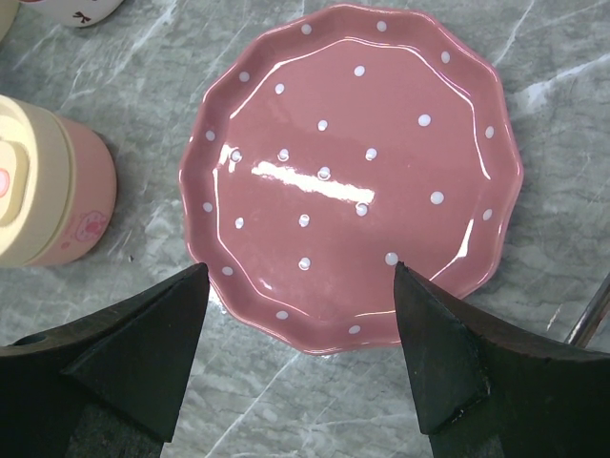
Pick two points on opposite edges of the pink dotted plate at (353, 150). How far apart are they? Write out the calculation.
Real size ≈ 16.8 cm
Edge pixels: (256, 40), (416, 269)
Size in the image = sqrt((416 - 256)^2 + (269 - 40)^2) = 279 px
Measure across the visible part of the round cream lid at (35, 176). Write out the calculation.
Real size ≈ 9.7 cm
Edge pixels: (35, 107), (35, 256)
Size in the image = 256 - 107 = 149 px
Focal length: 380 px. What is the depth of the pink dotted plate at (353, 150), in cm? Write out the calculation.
Depth = focal length * real size / size in the image = 380 * 16.8 / 279 = 22.9 cm
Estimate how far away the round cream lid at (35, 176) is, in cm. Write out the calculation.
Depth = focal length * real size / size in the image = 380 * 9.7 / 149 = 24.7 cm
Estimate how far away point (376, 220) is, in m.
0.21
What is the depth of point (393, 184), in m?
0.21
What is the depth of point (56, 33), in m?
0.33
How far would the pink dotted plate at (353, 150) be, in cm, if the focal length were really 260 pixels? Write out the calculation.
Depth = focal length * real size / size in the image = 260 * 16.8 / 279 = 15.7 cm
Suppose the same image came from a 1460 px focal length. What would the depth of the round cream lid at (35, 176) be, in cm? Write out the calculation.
Depth = focal length * real size / size in the image = 1460 * 9.7 / 149 = 95.0 cm
